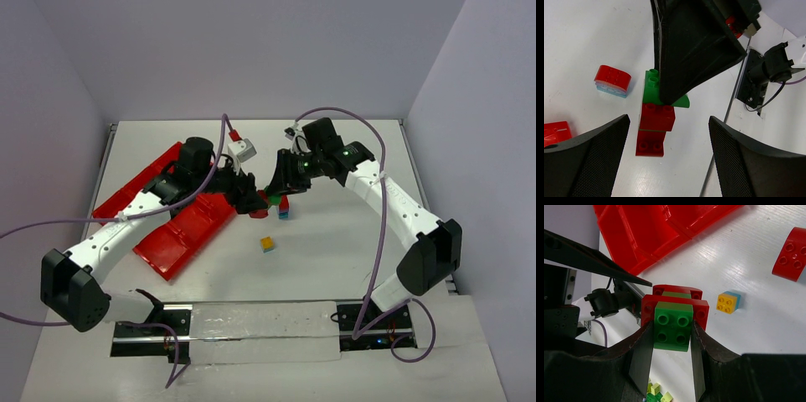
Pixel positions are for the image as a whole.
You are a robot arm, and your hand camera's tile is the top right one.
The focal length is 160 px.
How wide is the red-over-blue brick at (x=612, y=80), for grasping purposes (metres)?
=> Approximately 0.062 metres.
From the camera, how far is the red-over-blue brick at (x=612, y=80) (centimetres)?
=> About 29.4 centimetres from the camera.
